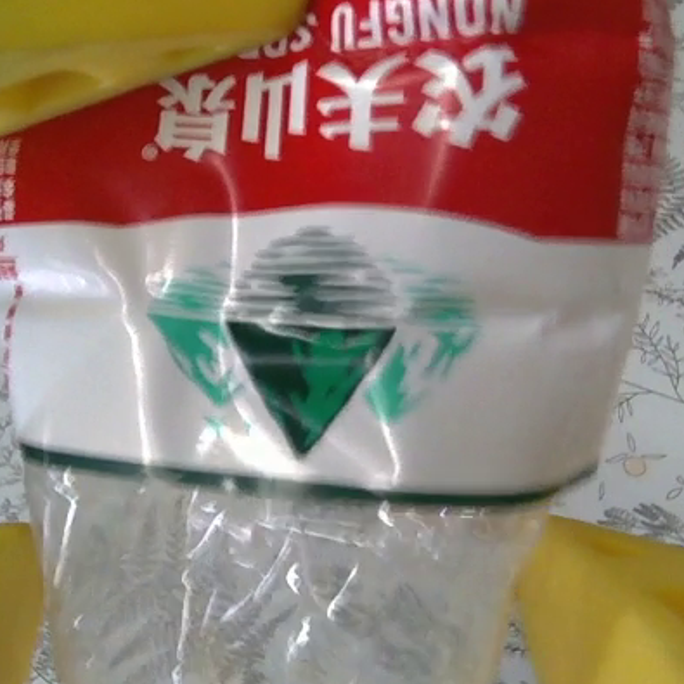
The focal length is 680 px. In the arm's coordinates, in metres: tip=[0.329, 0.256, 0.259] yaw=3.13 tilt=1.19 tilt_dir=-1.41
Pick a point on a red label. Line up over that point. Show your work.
Red label: at (478, 63)
Where the gripper would land: (278, 554)
Offset right in the picture ≈ 0.041 m
Offset up in the picture ≈ 0.021 m
Picture right, in the arm's axes = (cos(yaw), sin(yaw)) = (cos(3.13), sin(3.13)) = (-1.000, 0.012)
Picture up, in the arm's axes = (-sin(yaw), cos(yaw)) = (-0.012, -1.000)
Move = offset right × picture right + offset up × picture up = 0.041 × (-1.000, 0.012) + 0.021 × (-0.012, -1.000) = (-0.041, -0.021) m
Goal = tip + move = (0.329, 0.256) + (-0.041, -0.021) = (0.288, 0.235) m
Length of the move = √((-0.041)² + (-0.021)²) = 0.046 m
Lined up before moving (within 0.02 m)? 0.046 ≥ 0.02, so no
